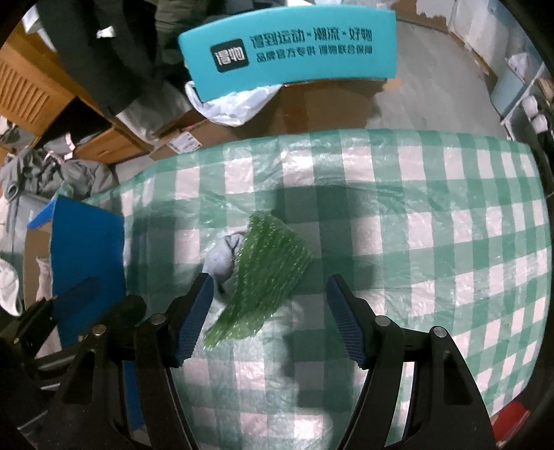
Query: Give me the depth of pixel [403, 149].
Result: about 174 millimetres
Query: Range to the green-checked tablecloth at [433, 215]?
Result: about 169 millimetres
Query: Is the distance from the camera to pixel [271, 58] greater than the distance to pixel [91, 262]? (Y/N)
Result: Y
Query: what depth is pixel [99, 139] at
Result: about 577 millimetres
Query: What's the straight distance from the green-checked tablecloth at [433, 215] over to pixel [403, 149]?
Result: about 74 millimetres
